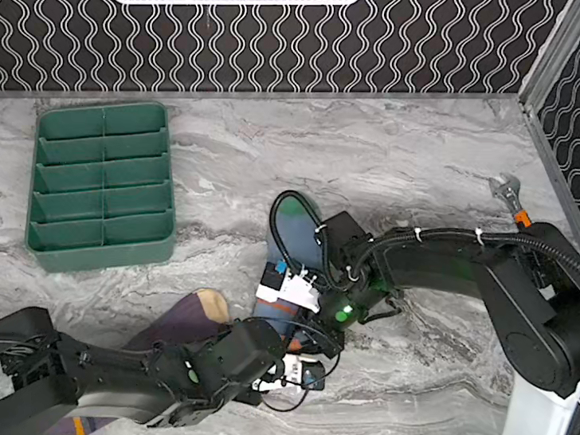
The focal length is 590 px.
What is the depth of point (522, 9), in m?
1.107
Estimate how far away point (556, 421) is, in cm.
55.9
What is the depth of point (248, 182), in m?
1.096
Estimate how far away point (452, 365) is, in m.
0.886
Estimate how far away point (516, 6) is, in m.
1.108
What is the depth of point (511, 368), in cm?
54.4
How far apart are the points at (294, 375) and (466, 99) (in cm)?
74.5
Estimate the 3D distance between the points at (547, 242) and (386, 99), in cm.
71.8
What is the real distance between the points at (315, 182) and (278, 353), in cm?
45.8
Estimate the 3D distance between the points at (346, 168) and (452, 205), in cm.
19.8
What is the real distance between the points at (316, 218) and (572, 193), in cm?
61.9
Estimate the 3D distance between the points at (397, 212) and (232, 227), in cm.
29.6
